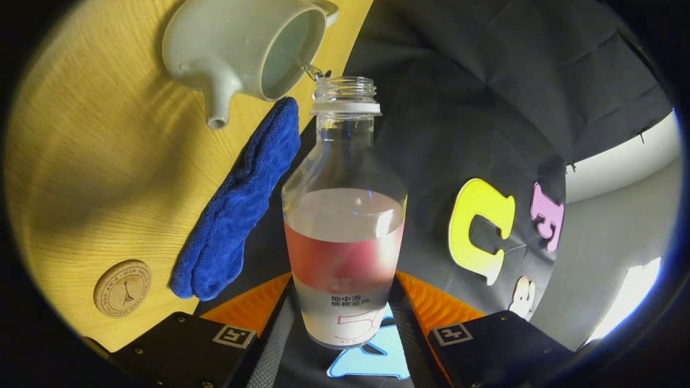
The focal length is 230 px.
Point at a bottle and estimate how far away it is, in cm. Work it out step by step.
Pixel: (344, 190)
Edges: (283, 212), (404, 212)
Apparent size = 404 − 283 = 121 px
Real size ≈ 5.1 cm
Depth = focal length × real size ÷ apparent size = 230 × 5.1 ÷ 121 = 9.7 cm
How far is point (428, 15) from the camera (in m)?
0.479
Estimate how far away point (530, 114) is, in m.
0.550
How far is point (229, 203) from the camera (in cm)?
26.1
